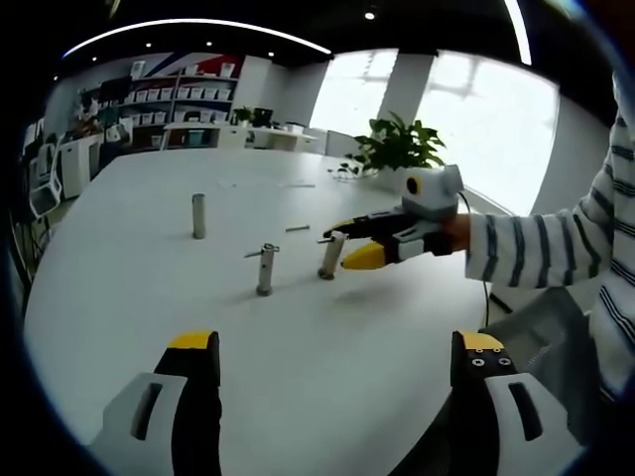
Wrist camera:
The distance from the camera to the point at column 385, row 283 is 32 cm.
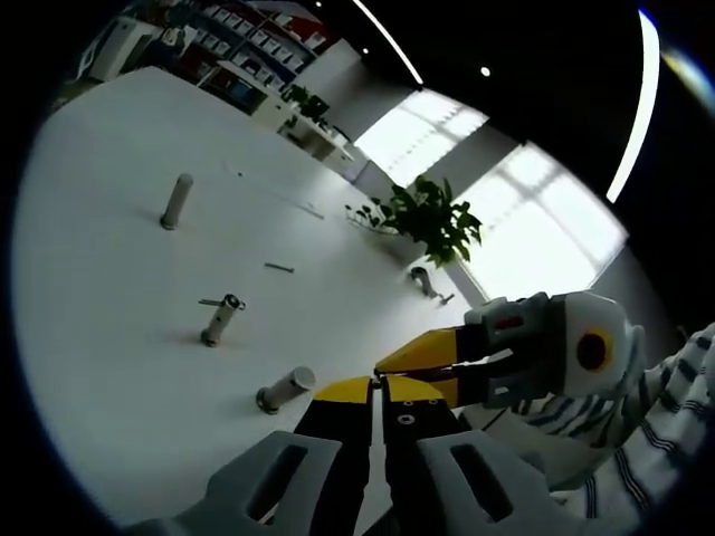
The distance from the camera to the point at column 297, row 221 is 48 cm.
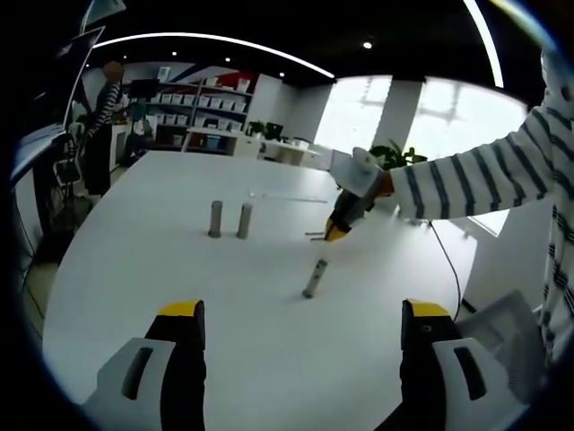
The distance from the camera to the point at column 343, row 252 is 41 cm.
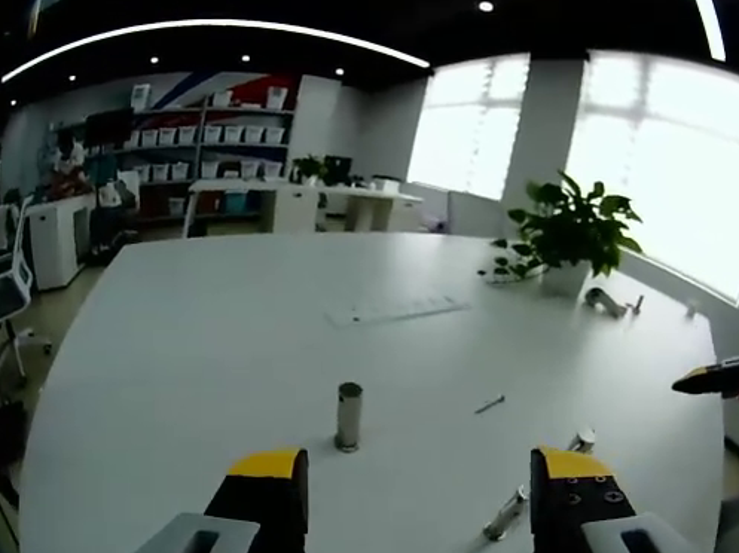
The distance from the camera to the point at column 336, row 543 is 16 cm.
